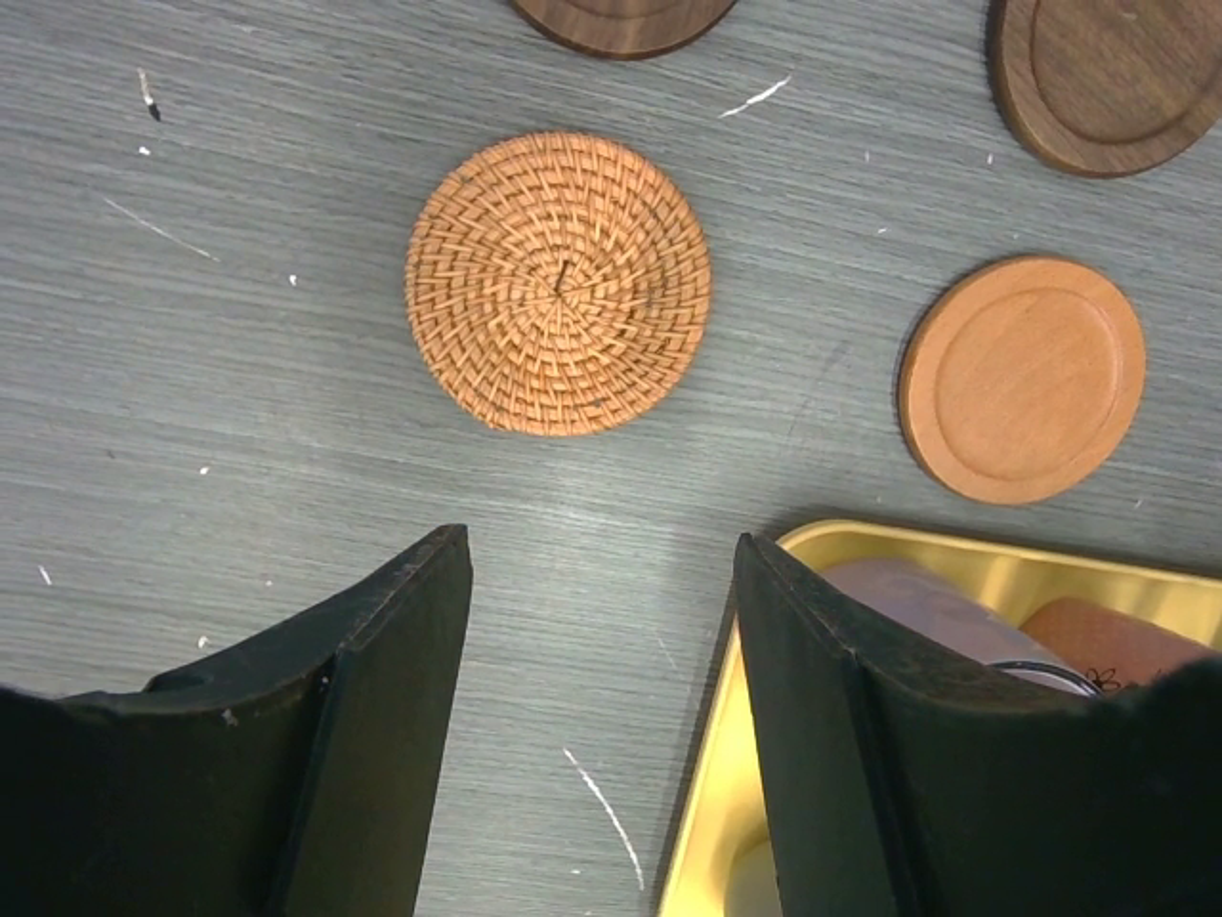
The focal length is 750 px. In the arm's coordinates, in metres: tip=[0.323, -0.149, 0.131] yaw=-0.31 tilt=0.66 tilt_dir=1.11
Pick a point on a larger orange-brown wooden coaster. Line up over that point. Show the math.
Larger orange-brown wooden coaster: pixel (1024, 363)
Spot straight below the gripper: (566, 439)
Offset right in the image ~ 0.162 m
Offset up in the image ~ 0.027 m
Image right, in the arm's axes = (cos(yaw), sin(yaw)) = (cos(-0.31), sin(-0.31)) = (0.952, -0.305)
Image up, in the arm's axes = (-sin(yaw), cos(yaw)) = (0.305, 0.952)
Move = offset right * image right + offset up * image up = 0.162 * (0.952, -0.305) + 0.027 * (0.305, 0.952) = (0.162, -0.024) m
New position = tip + move = (0.323, -0.149) + (0.162, -0.024) = (0.485, -0.173) m
Length of the move = sqrt(0.162**2 + (-0.024)**2) = 0.164 m
Lined up already (within 0.02 m)? 0.164 >= 0.02, so no
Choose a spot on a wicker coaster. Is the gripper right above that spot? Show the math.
Wicker coaster: pixel (562, 276)
Spot straight below the gripper: (566, 439)
Offset right in the image ~ -0.002 m
Offset up in the image ~ 0.054 m
Image right, in the arm's axes = (cos(yaw), sin(yaw)) = (cos(-0.31), sin(-0.31)) = (0.952, -0.305)
Image up, in the arm's axes = (-sin(yaw), cos(yaw)) = (0.305, 0.952)
Move = offset right * image right + offset up * image up = -0.002 * (0.952, -0.305) + 0.054 * (0.305, 0.952) = (0.015, 0.052) m
New position = tip + move = (0.323, -0.149) + (0.015, 0.052) = (0.338, -0.097) m
Length of the move = sqrt(0.015**2 + 0.052**2) = 0.054 m
Lined up (within 0.02 m)? 0.054 >= 0.02, so no
